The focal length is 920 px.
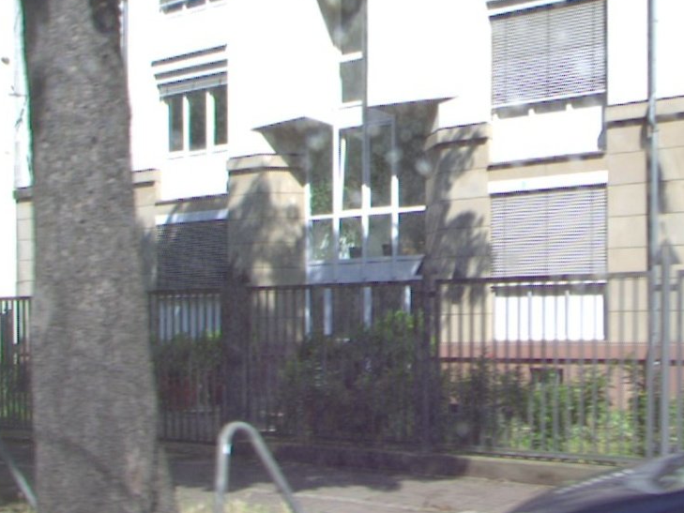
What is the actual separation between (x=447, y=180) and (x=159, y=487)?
437 inches

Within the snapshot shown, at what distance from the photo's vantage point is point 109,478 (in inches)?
229

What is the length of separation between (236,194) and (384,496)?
11940mm

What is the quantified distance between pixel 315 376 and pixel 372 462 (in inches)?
54.2

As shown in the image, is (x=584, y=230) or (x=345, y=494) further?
(x=584, y=230)

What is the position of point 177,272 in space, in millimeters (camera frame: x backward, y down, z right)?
(-20381, 354, -3484)

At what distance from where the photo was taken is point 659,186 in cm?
1401

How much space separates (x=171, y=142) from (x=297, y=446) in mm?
12068

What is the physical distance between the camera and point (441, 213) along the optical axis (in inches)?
642

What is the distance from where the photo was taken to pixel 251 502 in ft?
26.9

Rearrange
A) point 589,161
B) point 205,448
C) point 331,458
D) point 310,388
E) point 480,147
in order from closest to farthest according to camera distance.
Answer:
point 331,458, point 310,388, point 205,448, point 589,161, point 480,147

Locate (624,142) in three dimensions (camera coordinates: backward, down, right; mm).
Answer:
(-14407, -1740, 4478)

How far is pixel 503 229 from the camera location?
15690 mm

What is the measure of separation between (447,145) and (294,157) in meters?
3.89

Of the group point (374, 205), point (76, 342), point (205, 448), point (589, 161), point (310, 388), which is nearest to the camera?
point (76, 342)

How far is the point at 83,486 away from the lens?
5793 mm

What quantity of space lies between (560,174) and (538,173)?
44 centimetres

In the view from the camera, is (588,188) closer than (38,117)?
No

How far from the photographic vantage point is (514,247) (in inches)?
611

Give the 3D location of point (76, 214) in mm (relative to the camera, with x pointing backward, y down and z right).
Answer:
(-5915, -240, -1617)

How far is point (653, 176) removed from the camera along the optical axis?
13.9m

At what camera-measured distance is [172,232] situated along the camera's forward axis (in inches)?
809

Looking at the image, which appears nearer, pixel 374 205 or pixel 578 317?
pixel 578 317
